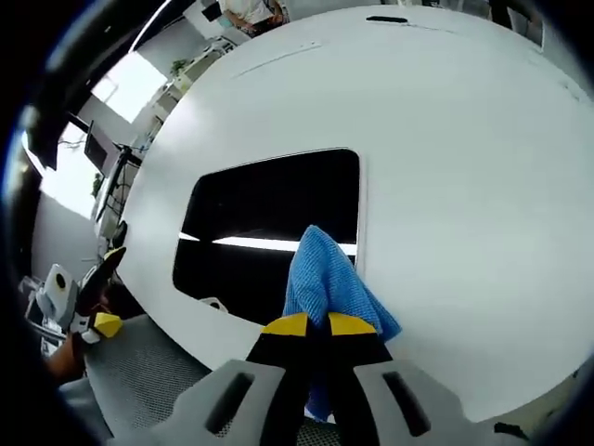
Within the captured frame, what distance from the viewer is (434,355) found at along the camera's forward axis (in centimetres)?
8.9

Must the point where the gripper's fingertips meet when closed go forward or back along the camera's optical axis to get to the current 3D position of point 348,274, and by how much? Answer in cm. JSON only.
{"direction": "back", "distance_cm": 1.9}

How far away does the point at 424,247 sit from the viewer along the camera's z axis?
4.58 inches

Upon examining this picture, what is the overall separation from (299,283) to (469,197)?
0.141 m

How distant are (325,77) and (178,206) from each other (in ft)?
0.968

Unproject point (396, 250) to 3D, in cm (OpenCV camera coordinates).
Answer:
(6.2, 1.8, 12.3)

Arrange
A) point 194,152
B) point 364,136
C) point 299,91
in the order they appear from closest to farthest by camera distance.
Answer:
point 364,136 → point 299,91 → point 194,152

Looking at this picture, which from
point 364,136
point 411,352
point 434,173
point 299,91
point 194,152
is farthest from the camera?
point 194,152

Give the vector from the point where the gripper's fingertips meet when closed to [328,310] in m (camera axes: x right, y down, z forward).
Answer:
(0.001, -0.008, -0.027)

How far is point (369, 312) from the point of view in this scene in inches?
3.89

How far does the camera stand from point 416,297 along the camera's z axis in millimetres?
109

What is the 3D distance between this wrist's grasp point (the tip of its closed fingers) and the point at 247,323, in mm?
72

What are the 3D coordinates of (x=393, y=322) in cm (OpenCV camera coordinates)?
(5.5, 6.2, 10.4)

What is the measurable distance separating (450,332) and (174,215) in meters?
0.357

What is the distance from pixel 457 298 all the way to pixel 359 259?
7.8cm

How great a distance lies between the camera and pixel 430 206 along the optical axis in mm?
122

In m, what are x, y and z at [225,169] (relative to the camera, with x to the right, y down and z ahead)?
(-0.100, -0.069, 0.222)

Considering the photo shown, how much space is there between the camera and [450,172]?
12.2 centimetres

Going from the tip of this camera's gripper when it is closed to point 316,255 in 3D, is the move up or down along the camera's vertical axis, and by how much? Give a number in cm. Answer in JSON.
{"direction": "up", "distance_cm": 3.8}

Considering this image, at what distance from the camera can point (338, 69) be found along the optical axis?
0.223 metres

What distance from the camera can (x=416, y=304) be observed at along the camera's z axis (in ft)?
0.354

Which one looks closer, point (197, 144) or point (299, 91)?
point (299, 91)

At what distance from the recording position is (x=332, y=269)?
0.363 ft

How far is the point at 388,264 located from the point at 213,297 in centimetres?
16.3

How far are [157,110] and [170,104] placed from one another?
29.2cm
